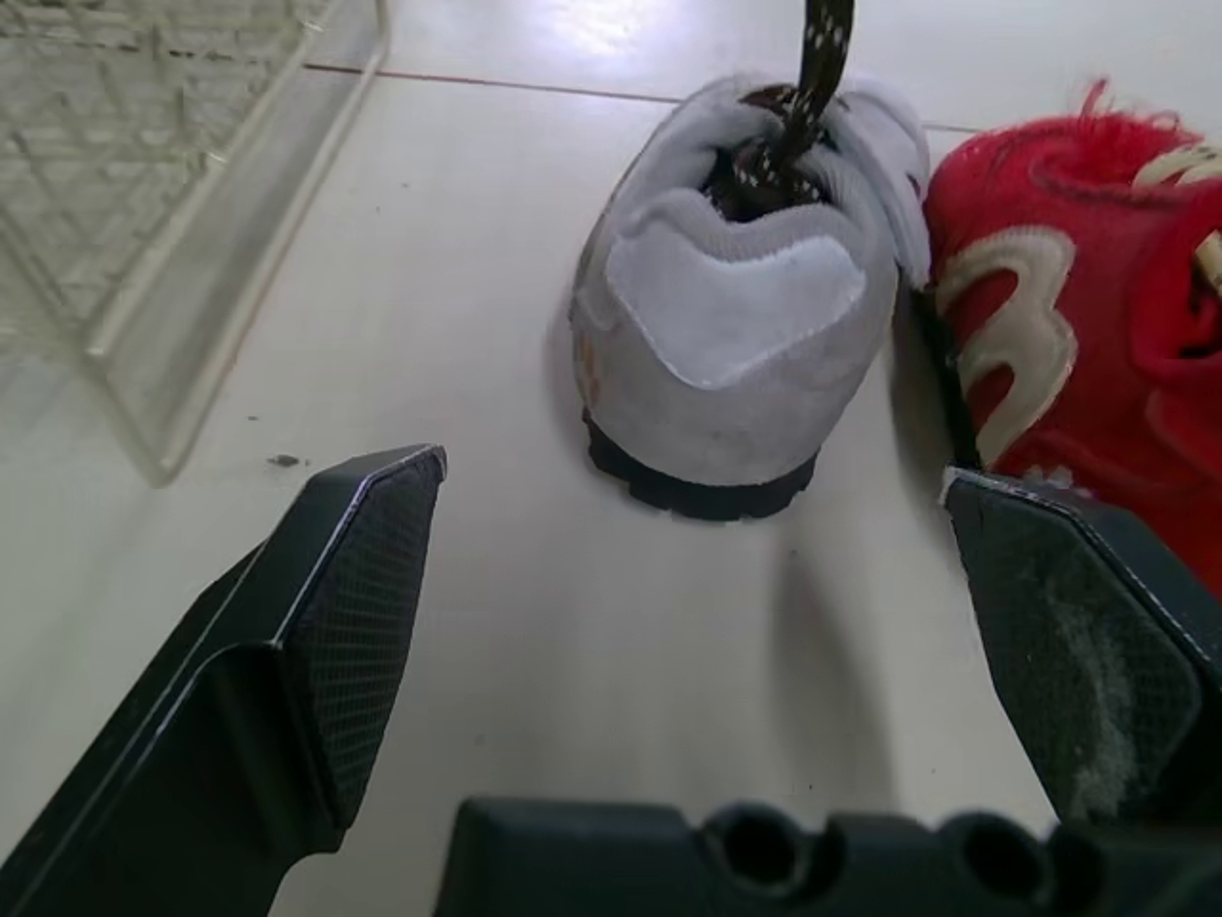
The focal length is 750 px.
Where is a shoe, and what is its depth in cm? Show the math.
Pixel: (728, 339)
Opposite edges: (609, 205), (872, 356)
Size in pixels = sqrt((872 - 609)**2 + (356 - 205)**2) = 303 px
True size ~ 5.5 cm
Distance from the camera = focal length * true size / size in pixels = 750 * 5.5 / 303 = 13.6 cm
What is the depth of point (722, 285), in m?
0.13
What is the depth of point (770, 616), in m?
0.14
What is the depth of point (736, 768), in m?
0.13
